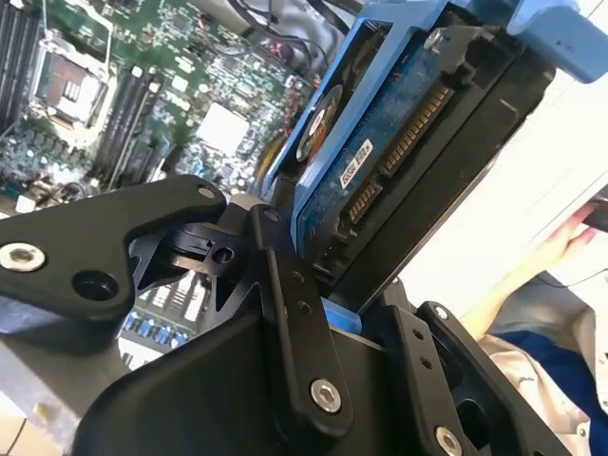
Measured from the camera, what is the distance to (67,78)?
1.293 ft

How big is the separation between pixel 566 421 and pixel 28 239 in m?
1.012

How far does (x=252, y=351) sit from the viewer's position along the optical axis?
0.073 m

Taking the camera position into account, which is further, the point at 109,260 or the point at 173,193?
the point at 173,193

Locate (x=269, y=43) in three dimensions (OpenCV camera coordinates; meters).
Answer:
(-0.036, -0.192, 0.380)

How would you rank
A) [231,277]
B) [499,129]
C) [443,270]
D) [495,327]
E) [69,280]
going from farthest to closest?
[495,327], [443,270], [231,277], [499,129], [69,280]

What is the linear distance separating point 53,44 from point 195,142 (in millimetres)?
162

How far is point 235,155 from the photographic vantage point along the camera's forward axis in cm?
43.8

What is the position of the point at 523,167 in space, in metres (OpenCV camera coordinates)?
(0.279, -0.081, 0.472)

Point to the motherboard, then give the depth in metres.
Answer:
[142,104], 0.408 metres

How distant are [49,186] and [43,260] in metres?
0.482

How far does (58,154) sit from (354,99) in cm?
44.3

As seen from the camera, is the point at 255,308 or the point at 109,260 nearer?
the point at 109,260

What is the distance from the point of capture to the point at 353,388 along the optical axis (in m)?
0.078

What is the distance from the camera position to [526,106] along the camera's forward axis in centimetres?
8.0

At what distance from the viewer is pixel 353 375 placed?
81mm

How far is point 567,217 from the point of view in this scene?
0.509 m

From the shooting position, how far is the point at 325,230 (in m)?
0.108
